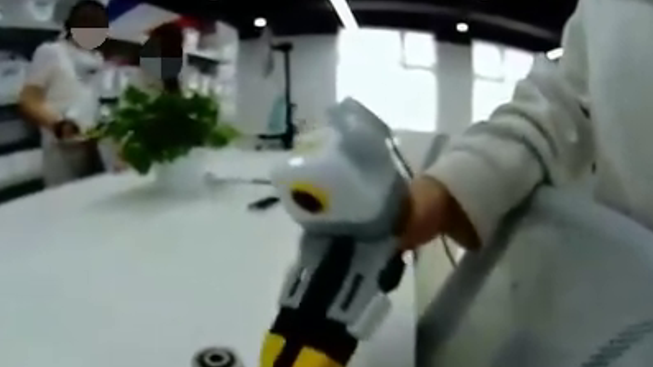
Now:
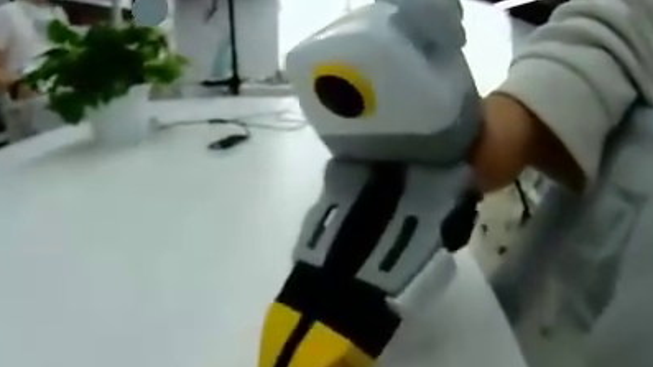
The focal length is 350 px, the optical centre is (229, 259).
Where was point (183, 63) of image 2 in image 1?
[234, 132]
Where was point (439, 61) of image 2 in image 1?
moved
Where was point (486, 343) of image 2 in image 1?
[389, 352]
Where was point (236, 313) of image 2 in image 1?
[236, 318]
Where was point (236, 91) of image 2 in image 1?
[288, 144]
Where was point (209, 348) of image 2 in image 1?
[217, 333]
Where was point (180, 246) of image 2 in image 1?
[212, 278]
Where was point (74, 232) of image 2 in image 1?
[143, 263]
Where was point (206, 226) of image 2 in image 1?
[232, 268]
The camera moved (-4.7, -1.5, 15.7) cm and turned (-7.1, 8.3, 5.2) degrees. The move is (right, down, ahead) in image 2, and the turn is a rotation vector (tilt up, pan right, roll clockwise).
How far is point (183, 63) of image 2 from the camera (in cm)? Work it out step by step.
Match in image 1: (234, 132)
Lens distortion: too large to triangulate
Depth ~ 64.8 cm
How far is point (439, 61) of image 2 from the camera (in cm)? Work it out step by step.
Match in image 1: it moved, so can't triangulate
Depth ~ 10.1 cm
